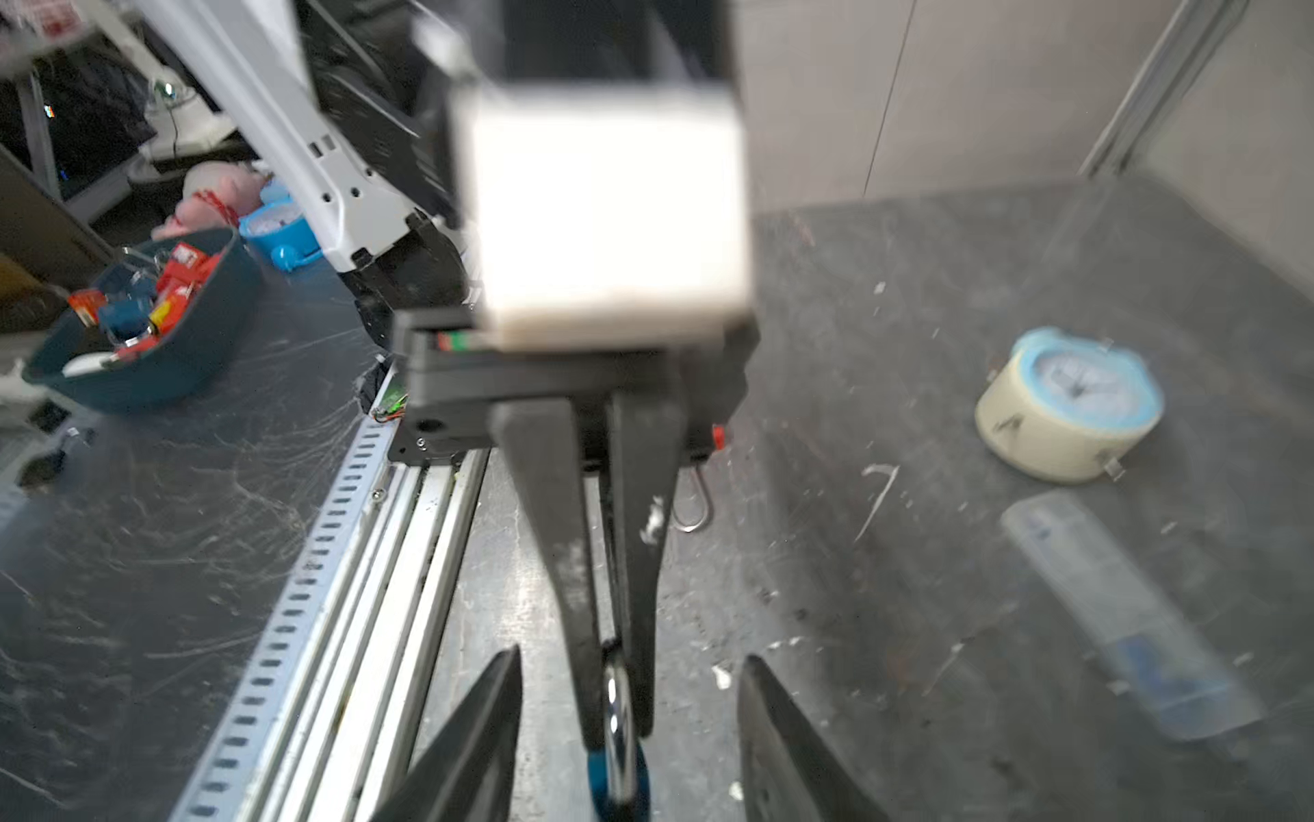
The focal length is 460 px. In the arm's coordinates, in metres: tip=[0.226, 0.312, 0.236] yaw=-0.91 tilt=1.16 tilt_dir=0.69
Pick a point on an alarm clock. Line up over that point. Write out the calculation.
Alarm clock: at (1070, 403)
Where the gripper would land: (628, 694)
Gap right in the picture ≈ 0.288 m
Gap up in the picture ≈ 0.175 m
Picture right, in the arm's axes = (cos(yaw), sin(yaw)) = (cos(-0.91), sin(-0.91)) = (0.614, -0.790)
Picture up, in the arm's axes = (-sin(yaw), cos(yaw)) = (0.790, 0.614)
Move = gap right × picture right + gap up × picture up = 0.288 × (0.614, -0.790) + 0.175 × (0.790, 0.614) = (0.315, -0.120) m
New position = tip + move = (0.226, 0.312) + (0.315, -0.120) = (0.541, 0.192) m
Length of the move = √(0.315² + (-0.120)²) = 0.337 m
Lined up to begin with (within 0.02 m)? 0.337 ≥ 0.02, so no
